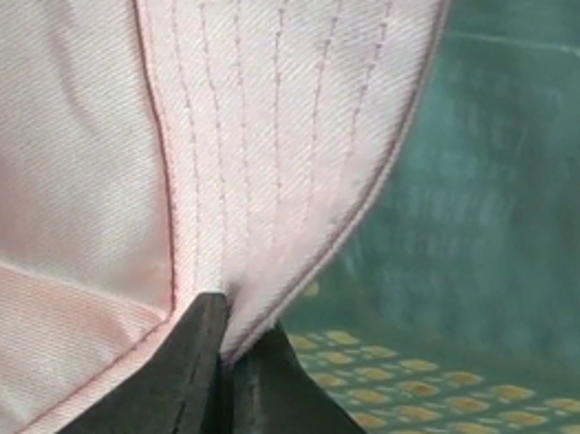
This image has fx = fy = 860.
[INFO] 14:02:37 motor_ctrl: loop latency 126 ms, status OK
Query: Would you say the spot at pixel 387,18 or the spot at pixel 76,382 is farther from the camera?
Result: the spot at pixel 76,382
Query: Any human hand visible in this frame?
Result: No, none visible.
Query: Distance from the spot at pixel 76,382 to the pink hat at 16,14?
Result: 73 millimeters
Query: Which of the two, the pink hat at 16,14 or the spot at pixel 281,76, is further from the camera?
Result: the pink hat at 16,14
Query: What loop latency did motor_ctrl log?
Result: 126 ms
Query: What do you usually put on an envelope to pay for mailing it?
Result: A postage stamp
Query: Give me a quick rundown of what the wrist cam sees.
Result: Dark gripper fingertips at the bottom are at the edge of a pale pink fabric item with rows of stitching, possibly a hat. Behind it is a green surface with faint blurry marks and a pattern of yellowish patches near the bottom.
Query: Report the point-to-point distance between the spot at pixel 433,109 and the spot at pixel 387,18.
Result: 240 millimeters
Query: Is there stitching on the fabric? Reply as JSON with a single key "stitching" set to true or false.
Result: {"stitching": true}
